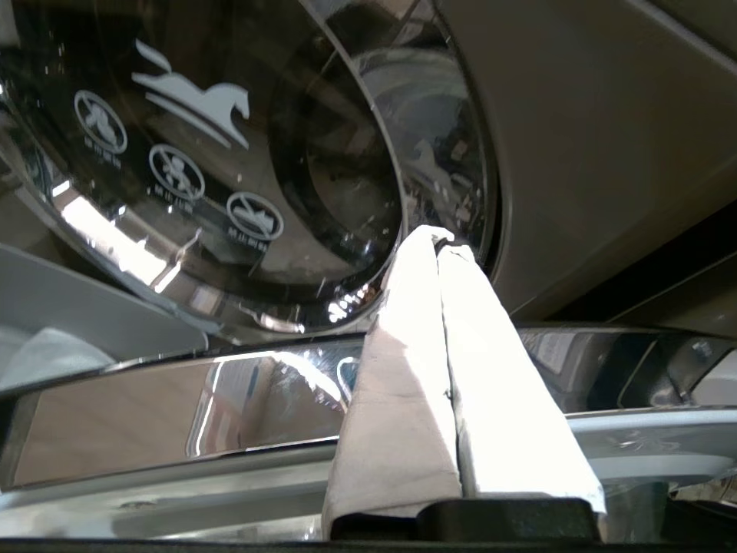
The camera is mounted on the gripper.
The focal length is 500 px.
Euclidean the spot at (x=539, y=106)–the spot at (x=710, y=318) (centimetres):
19
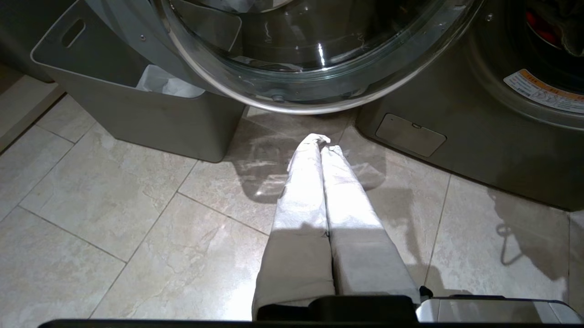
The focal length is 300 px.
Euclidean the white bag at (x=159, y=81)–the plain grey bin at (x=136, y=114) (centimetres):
10
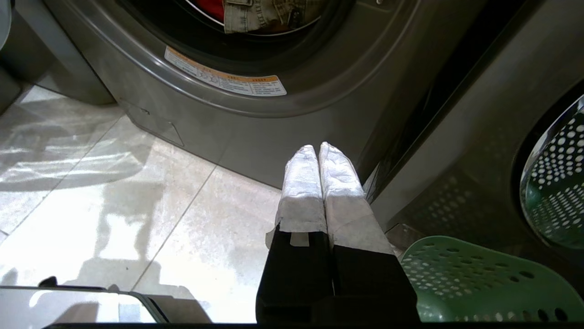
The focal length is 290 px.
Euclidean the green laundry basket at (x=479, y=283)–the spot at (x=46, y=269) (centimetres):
93
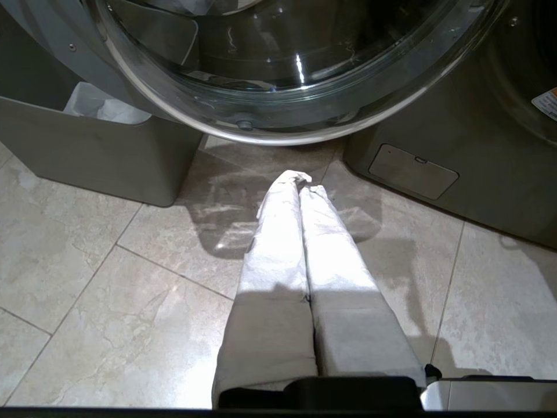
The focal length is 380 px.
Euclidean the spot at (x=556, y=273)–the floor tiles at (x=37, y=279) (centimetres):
110
